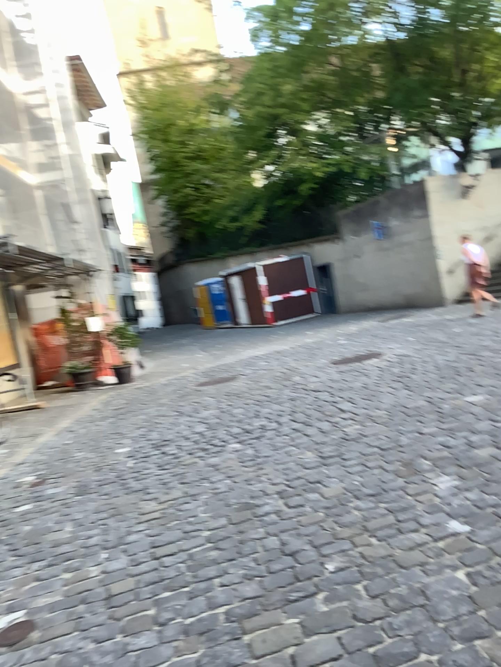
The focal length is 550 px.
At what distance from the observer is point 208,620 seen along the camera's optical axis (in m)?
2.26

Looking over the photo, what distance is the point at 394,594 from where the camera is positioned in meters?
2.15

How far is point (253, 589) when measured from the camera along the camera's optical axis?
2412 millimetres

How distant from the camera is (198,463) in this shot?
433cm

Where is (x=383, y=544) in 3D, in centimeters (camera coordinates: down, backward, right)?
(100, -252, 61)

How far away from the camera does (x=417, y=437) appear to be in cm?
383

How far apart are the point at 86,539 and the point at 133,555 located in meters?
0.50

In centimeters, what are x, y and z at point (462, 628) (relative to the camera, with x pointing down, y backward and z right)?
(102, -188, 72)

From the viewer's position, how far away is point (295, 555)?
103 inches

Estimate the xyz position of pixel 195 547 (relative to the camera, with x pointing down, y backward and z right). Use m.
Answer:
(1.17, -2.94, -0.28)

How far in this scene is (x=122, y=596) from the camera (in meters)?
2.61

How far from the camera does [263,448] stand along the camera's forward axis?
438cm

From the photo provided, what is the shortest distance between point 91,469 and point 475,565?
3485 millimetres

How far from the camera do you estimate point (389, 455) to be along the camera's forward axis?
3609 mm

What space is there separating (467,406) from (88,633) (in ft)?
10.1
